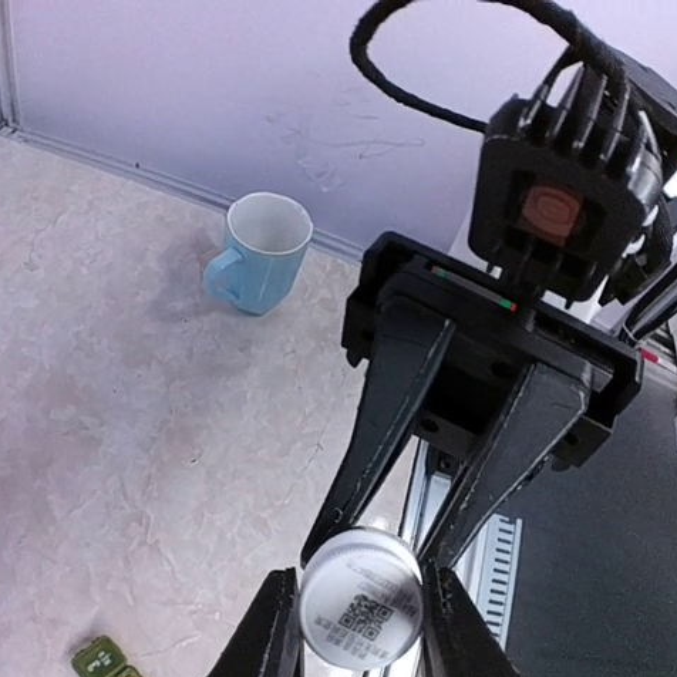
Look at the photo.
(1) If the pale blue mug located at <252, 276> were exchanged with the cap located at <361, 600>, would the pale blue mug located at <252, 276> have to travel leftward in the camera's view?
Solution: no
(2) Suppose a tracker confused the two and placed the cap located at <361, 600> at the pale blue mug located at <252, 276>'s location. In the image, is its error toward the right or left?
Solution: left
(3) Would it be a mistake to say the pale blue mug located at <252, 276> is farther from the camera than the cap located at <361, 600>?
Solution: no
